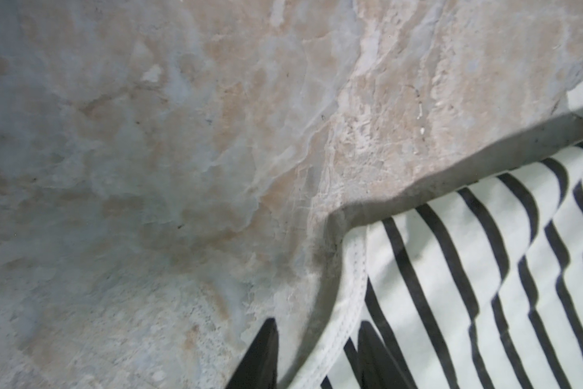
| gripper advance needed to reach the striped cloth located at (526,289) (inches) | 1.3 |
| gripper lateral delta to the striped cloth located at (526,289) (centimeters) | right by 10.4 |
